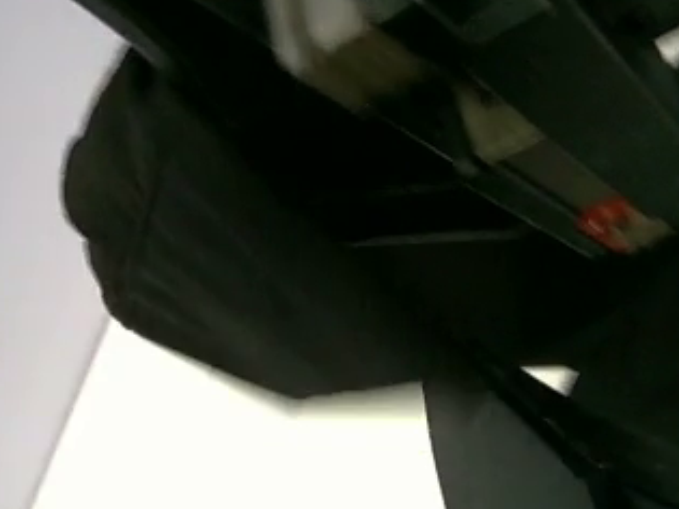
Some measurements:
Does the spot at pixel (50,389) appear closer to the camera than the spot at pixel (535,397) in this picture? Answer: No
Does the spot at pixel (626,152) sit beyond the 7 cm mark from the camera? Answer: Yes
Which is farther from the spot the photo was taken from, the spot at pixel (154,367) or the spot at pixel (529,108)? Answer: spot at pixel (154,367)
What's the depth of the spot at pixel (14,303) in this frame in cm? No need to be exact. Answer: 59
